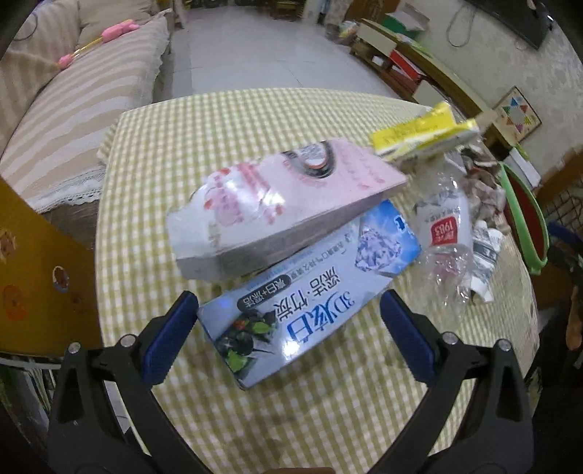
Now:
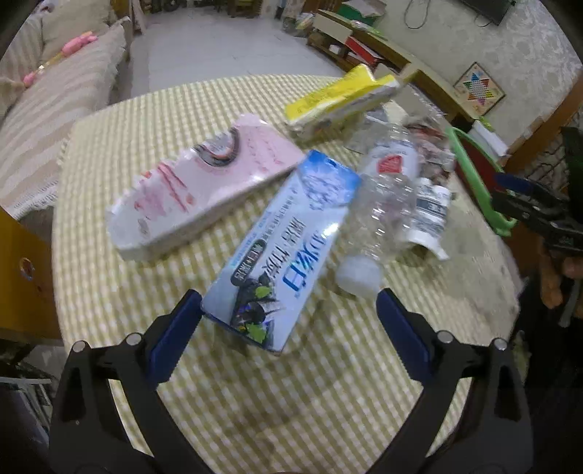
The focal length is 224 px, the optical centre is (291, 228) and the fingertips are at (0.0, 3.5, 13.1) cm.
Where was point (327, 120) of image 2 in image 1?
[415, 156]
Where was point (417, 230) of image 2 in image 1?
[470, 275]
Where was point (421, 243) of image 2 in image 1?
[471, 288]
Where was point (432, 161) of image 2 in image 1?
[488, 202]
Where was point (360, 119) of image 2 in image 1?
[437, 158]
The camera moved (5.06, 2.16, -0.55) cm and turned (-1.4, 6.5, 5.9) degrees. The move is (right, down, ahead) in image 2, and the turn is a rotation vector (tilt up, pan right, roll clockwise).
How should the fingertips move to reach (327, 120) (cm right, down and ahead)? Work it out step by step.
Same point in image 1: (415, 156)
Lens distortion: too large to triangulate
Depth ~ 18.5 cm
Right of the camera ~ 3.3 cm
Down from the camera ~ -9.8 cm
From the fingertips = (right, down, depth) - fingertips = (3.3, -9.8, 18.5) - (0.0, 3.5, 13.1) = (3.3, -13.3, 5.4) cm
Would the fingertips close on that exact spot? no
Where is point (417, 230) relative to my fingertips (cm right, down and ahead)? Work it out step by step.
Same point in image 1: (470, 275)
Lens distortion: too large to triangulate
Depth ~ 16.5 cm
Right of the camera ~ 10.5 cm
Down from the camera ~ 0.2 cm
From the fingertips = (right, down, depth) - fingertips = (10.5, 0.2, 16.5) - (0.0, 3.5, 13.1) = (10.5, -3.3, 3.4) cm
Would the fingertips close on that exact spot? no
